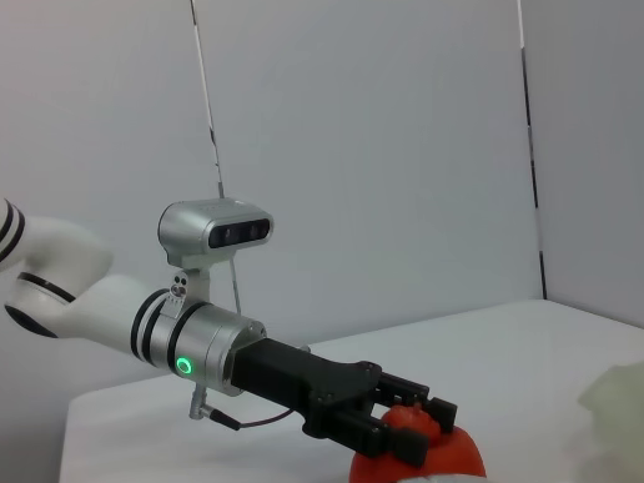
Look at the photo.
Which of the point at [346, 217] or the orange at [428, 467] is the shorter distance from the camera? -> orange at [428, 467]
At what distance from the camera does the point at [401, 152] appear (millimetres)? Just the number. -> 923
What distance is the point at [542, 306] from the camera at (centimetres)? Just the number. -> 94.7
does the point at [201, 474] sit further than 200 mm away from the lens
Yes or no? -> yes
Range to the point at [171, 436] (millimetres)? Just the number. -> 675
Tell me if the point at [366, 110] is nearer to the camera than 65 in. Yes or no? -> yes
